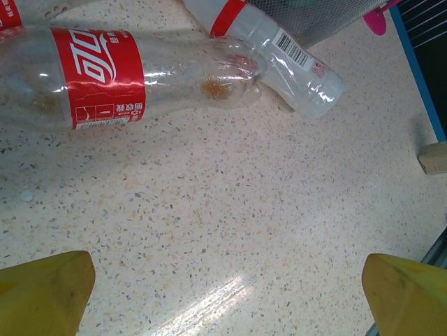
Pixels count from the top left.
the red label at (x=97, y=77) alignment move from the gripper's centerline: Left 7.6 cm / up 4.8 cm.
forward gap from the jaw tips along the approach axis to the red label at (x=97, y=77): 9.5 cm.
